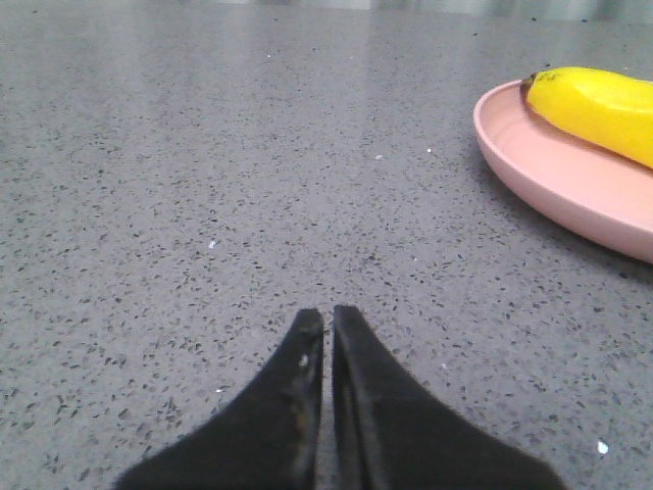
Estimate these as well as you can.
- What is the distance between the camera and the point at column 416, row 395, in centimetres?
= 7.5
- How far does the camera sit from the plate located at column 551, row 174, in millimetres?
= 277
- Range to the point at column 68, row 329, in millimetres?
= 177
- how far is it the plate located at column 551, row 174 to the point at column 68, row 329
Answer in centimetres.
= 24.4
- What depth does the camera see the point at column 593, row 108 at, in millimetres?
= 285
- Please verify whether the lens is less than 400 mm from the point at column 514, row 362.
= yes
